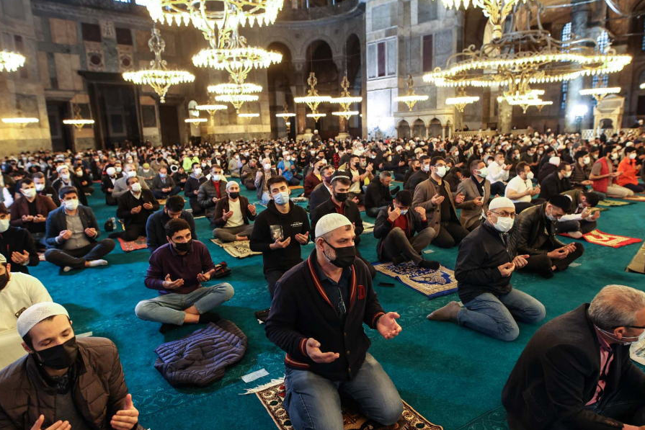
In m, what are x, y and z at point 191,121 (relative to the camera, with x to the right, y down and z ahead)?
(-7.73, -5.53, 25.09)

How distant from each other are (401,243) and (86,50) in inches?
924

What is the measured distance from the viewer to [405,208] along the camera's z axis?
527 cm

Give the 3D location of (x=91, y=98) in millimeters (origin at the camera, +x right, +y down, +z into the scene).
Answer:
(-12466, -6313, 22952)

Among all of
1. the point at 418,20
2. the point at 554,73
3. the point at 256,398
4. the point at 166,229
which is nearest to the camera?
the point at 256,398

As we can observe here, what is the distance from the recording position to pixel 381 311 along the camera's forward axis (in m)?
2.60

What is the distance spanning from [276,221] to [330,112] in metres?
28.2

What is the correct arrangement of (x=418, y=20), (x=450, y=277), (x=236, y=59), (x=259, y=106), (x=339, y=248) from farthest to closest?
(x=259, y=106), (x=418, y=20), (x=236, y=59), (x=450, y=277), (x=339, y=248)

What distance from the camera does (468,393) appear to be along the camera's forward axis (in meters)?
2.96

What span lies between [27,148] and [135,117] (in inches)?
275

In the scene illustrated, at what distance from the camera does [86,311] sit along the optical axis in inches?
178

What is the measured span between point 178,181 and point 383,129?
14.5 metres

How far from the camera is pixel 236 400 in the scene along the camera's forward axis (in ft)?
9.72

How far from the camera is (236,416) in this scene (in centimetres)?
280

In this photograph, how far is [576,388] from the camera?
2055 mm

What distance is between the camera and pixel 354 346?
2558 mm

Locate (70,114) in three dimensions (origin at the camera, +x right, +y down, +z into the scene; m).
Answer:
(-13.03, -5.23, 22.00)

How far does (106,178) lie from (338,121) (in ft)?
73.6

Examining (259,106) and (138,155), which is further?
(259,106)

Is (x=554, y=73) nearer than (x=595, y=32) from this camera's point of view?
Yes

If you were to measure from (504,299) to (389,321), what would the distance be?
1920 millimetres

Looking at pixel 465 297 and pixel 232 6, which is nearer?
pixel 465 297

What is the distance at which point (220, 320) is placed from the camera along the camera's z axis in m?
4.04
